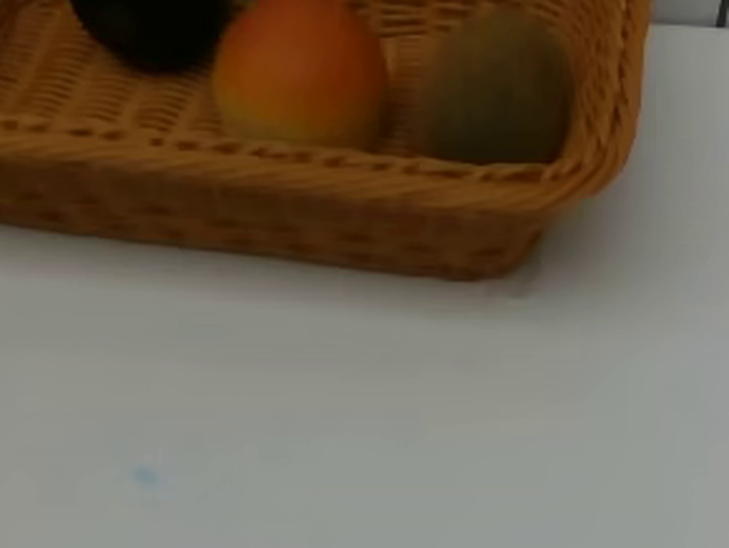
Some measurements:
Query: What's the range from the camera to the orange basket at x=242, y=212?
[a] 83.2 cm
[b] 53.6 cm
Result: [b] 53.6 cm
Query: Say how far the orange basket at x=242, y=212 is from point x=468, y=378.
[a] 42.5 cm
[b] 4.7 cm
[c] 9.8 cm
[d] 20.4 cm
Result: [c] 9.8 cm
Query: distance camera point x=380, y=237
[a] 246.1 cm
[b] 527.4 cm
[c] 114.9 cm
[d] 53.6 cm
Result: [d] 53.6 cm
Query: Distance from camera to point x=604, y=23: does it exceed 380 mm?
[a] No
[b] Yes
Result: [b] Yes
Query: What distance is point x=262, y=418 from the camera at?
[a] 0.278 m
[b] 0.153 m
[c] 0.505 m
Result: [c] 0.505 m
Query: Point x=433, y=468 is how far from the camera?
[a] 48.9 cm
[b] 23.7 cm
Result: [a] 48.9 cm
